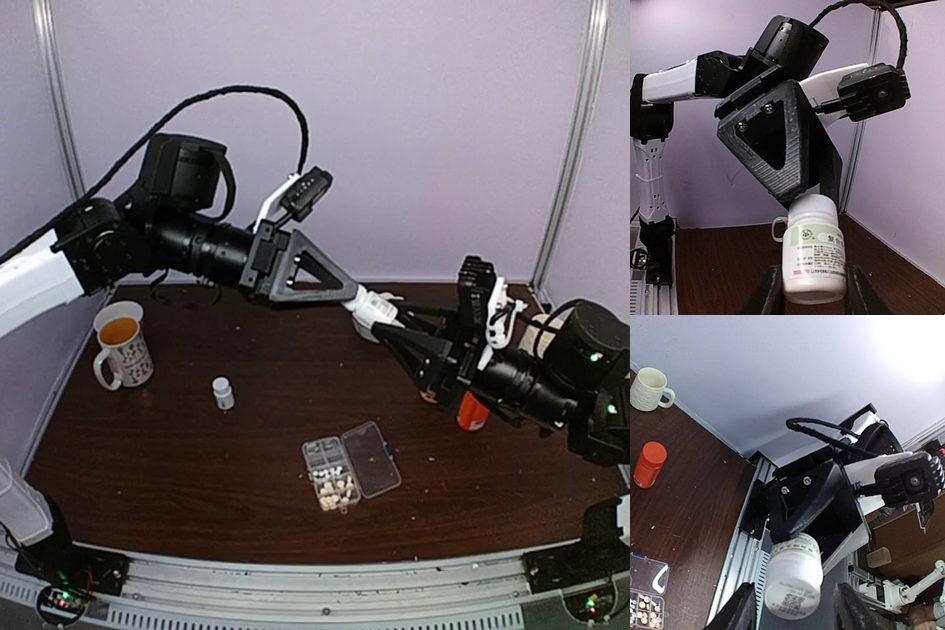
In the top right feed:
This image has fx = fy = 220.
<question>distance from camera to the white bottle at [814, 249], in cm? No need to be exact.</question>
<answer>9 centimeters</answer>
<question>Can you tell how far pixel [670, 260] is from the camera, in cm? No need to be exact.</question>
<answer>51 centimeters</answer>
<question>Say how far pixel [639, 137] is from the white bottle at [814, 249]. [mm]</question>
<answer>434 millimeters</answer>
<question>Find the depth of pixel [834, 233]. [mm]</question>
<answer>93 millimeters</answer>
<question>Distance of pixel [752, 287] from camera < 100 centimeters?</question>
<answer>Yes</answer>
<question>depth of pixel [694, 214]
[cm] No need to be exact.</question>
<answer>74 centimeters</answer>
